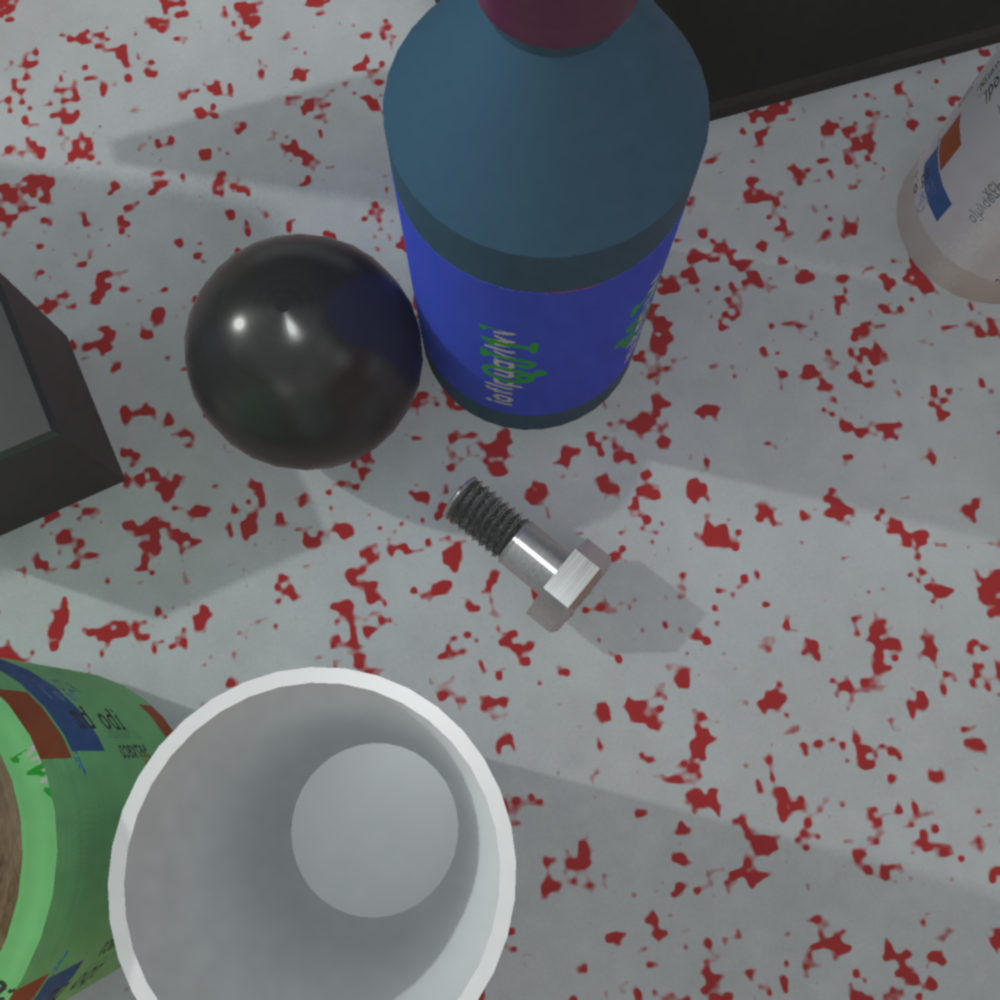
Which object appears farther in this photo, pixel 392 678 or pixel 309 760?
pixel 392 678

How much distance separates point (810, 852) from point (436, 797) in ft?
0.36

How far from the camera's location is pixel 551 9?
16.9cm

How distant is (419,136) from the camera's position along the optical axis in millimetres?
209

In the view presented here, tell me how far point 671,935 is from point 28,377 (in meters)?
0.23

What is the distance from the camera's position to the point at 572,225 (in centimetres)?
20.8

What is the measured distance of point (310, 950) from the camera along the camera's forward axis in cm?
25.6

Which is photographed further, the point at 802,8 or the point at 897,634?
the point at 802,8

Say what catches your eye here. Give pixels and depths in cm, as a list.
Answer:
- ball (303, 351): 26.7 cm

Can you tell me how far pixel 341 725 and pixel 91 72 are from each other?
0.804 ft

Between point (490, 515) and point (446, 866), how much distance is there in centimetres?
10.0

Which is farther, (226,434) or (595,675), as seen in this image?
(595,675)

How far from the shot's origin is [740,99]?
1.136 ft

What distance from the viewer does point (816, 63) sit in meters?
0.35

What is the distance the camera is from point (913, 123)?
355 mm

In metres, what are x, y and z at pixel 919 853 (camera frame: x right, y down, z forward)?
(0.121, 0.102, 0.301)

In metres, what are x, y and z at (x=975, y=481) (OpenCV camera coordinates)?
(0.148, -0.006, 0.326)

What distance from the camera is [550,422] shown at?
0.32m
